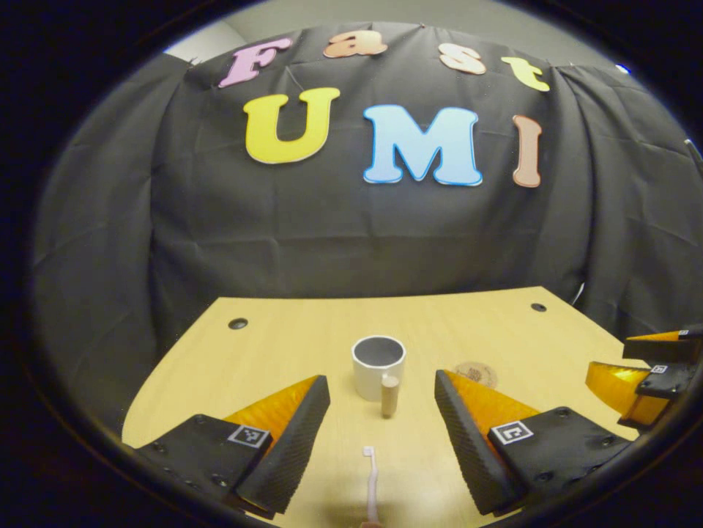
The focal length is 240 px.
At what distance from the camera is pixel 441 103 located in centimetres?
60.5

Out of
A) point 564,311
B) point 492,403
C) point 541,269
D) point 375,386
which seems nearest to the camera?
point 492,403

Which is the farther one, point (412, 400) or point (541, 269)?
point (541, 269)

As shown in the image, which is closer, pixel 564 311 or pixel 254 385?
pixel 254 385

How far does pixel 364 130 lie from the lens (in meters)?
0.666

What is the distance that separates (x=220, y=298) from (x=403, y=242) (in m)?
0.755

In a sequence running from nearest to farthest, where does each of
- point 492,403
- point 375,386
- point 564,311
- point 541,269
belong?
1. point 492,403
2. point 375,386
3. point 564,311
4. point 541,269

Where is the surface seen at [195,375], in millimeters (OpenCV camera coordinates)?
(-387, 299, 413)

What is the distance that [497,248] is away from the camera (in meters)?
0.785

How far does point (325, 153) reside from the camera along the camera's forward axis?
709 millimetres

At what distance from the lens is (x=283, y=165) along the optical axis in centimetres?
72.8

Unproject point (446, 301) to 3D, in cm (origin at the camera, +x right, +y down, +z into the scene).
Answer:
(32.4, 14.5, 74.8)

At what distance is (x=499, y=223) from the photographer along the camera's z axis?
2.462 ft

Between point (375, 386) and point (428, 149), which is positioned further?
point (428, 149)

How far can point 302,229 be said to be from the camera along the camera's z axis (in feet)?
2.660

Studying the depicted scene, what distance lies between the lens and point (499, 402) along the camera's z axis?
3.23 inches

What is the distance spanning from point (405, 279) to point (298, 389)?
0.770 m

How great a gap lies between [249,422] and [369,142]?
0.813 meters

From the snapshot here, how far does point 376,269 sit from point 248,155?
2.218 feet

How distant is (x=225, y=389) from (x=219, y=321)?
1.100ft

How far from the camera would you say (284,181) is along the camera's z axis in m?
0.750

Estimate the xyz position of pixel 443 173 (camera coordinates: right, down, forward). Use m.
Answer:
(0.309, -0.358, 0.708)

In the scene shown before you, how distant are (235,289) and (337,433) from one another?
2.599 ft
